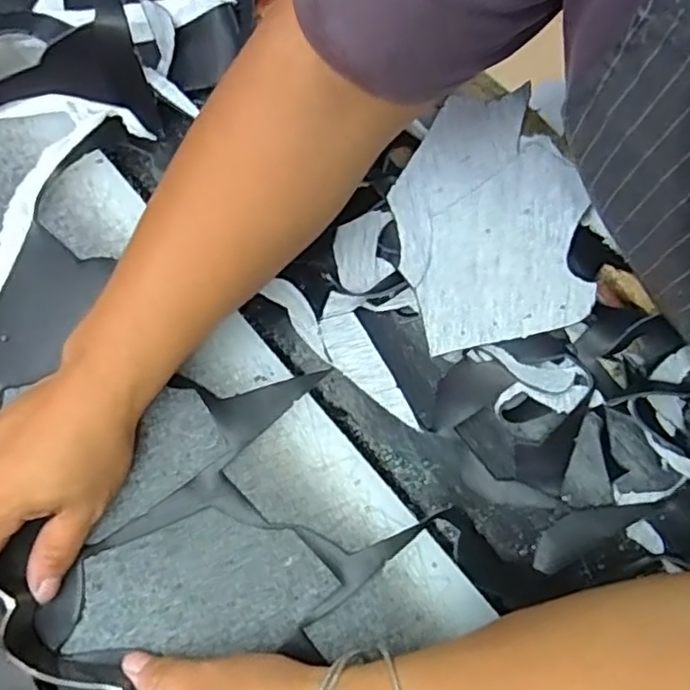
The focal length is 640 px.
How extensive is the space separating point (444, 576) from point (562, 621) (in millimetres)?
78

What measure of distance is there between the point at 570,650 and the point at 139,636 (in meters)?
0.230

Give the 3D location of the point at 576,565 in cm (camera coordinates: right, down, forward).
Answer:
(13.9, 13.2, 38.6)

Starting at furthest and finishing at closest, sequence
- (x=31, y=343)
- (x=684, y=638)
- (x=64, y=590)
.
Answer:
(x=31, y=343) > (x=64, y=590) > (x=684, y=638)

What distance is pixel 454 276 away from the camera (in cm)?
39.9

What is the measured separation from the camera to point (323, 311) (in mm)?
420

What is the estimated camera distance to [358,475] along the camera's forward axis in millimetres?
377

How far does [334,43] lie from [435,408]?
225 mm

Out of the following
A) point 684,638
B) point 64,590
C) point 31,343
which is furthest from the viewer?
point 31,343

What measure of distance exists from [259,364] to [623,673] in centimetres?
24.6

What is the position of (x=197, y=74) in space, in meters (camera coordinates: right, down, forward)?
(-0.108, -0.197, 0.469)

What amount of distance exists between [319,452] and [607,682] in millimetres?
186

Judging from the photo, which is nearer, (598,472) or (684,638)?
(684,638)

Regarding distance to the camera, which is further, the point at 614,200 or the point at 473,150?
the point at 473,150

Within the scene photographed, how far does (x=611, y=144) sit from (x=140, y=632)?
347 mm

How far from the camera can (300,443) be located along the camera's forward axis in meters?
0.384

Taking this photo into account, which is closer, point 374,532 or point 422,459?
point 374,532

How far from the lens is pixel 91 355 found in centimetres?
34.5

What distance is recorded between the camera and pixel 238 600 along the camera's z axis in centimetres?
36.5

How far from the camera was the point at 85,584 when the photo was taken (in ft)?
1.206

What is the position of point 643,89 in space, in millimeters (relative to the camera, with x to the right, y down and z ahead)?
(112, -96, 241)

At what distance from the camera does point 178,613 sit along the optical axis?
0.363 m

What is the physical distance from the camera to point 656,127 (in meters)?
0.245
